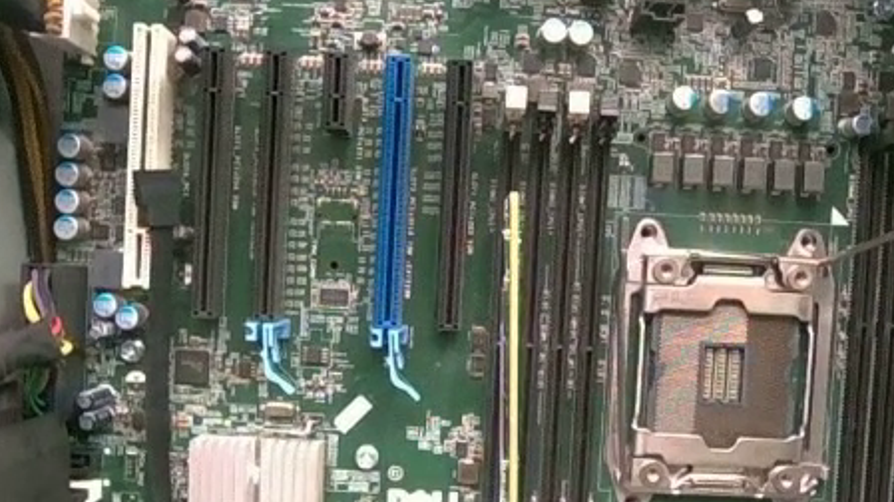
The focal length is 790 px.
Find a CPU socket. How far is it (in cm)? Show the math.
Location: (719, 335)
Opposite edges: (714, 497), (726, 254)
Span in the image = √((726 - 714)² + (497 - 254)²) = 243 px
Physical span ≈ 8.4 cm
Depth = focal length × physical span / span in the image = 790 × 8.4 / 243 = 27.3 cm
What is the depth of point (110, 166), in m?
0.265
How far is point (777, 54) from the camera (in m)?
0.269
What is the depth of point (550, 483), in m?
0.269
